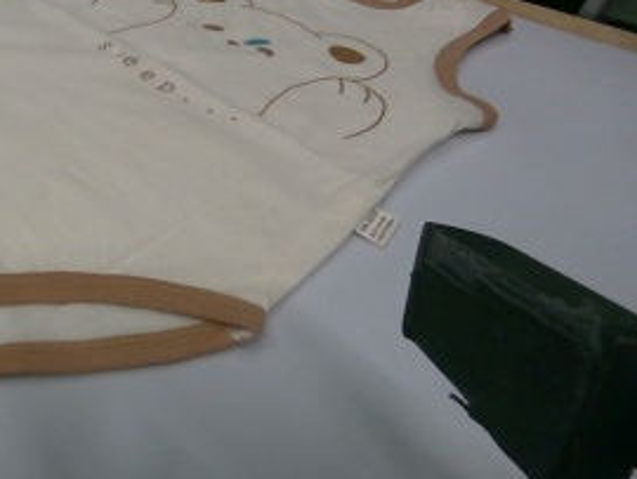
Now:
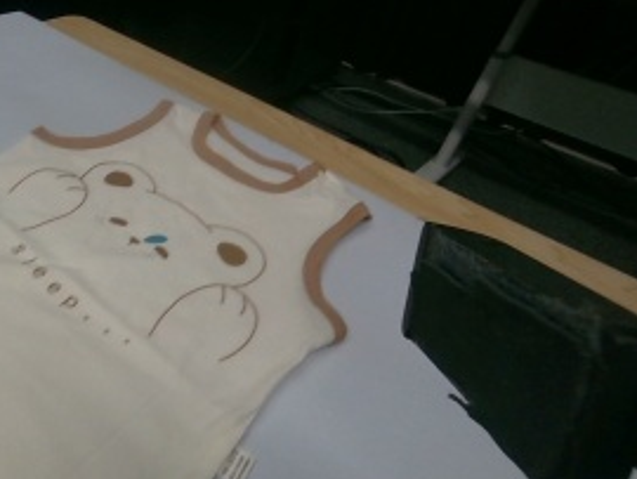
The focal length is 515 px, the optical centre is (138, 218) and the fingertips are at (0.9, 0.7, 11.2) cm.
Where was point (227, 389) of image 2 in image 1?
[358, 160]
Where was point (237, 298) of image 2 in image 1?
[358, 89]
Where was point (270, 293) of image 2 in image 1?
[396, 86]
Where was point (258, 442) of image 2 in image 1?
[400, 208]
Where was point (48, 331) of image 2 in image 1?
[144, 108]
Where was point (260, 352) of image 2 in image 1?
[393, 132]
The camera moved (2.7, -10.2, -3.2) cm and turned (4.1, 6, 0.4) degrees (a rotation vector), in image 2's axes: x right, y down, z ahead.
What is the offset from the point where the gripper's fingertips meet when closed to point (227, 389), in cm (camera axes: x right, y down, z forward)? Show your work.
Match in image 1: (358, 160)
Lens distortion: small
Without the rotation = (358, 160) rotated by (-4.1, -6, -0.4) degrees = (295, 197)
Shift in y = 197 - 389 = -192 px
Pixels from centre = 197 - 218 = -21 px
Depth = (focal length * move down - pixels from centre * move ahead) / shift = (515 * (-10.2) - (-21) * (-3.2)) / (-192) = (-5253 - 67.2) / (-192) = -5320.2 / (-192) = 27.7 cm
Right of the camera = (x - centre x) * depth / focal length = (227 - 138) * 27.7 / 515 = 4.8 cm
Down from the camera = (y - centre y) * depth / focal length = (389 - 218) * 27.7 / 515 = 9.2 cm
From the fingertips = (right, down, depth) - fingertips = (4.8, 9.2, 27.7) - (0.9, 0.7, 11.2) = (3.9, 8.5, 16.5) cm
If I closed now, would that point be between the fingertips? no
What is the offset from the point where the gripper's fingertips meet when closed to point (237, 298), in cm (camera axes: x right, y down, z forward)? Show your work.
Match in image 1: (358, 89)
Lens distortion: small
Without the rotation = (358, 89) rotated by (-4.1, -6, -0.4) degrees = (293, 130)
Shift in y = 130 - 298 = -168 px
Pixels from centre = 130 - 218 = -88 px
Depth = (focal length * move down - pixels from centre * move ahead) / shift = (515 * (-10.2) - (-88) * (-3.2)) / (-168) = (-5253 - 281.6) / (-168) = -5534.6 / (-168) = 32.9 cm
Right of the camera = (x - centre x) * depth / focal length = (237 - 138) * 32.9 / 515 = 6.3 cm
Down from the camera = (y - centre y) * depth / focal length = (298 - 218) * 32.9 / 515 = 5.1 cm
From the fingertips = (right, down, depth) - fingertips = (6.3, 5.1, 32.9) - (0.9, 0.7, 11.2) = (5.4, 4.4, 21.7) cm
If I closed now, would that point be between the fingertips? no
